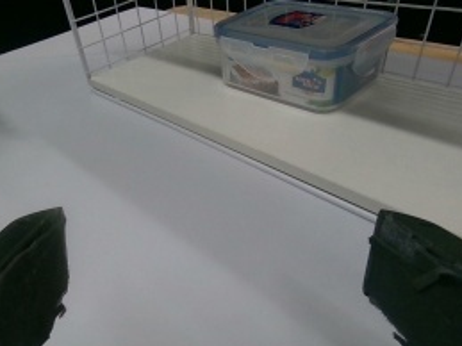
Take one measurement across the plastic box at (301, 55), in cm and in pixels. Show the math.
Actual span ≈ 12.3 cm
Edges: (221, 47), (381, 64)
Span in the image = √((381 − 221)² + (64 − 47)²) = 161 px
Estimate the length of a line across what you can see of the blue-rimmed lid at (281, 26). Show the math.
Actual span ≈ 11.7 cm
Edges: (224, 20), (370, 36)
Span in the image = √((370 − 224)² + (36 − 20)²) = 147 px
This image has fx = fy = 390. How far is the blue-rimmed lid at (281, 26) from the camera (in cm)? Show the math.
Distance = focal length × actual span ÷ span in the image = 390 × 11.7 ÷ 147 = 31.0 cm
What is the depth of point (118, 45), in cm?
52.7
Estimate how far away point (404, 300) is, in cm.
8.0
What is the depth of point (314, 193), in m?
0.244
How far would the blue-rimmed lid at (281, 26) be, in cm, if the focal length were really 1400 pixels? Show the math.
Distance = focal length × actual span ÷ span in the image = 1400 × 11.7 ÷ 147 = 111.4 cm
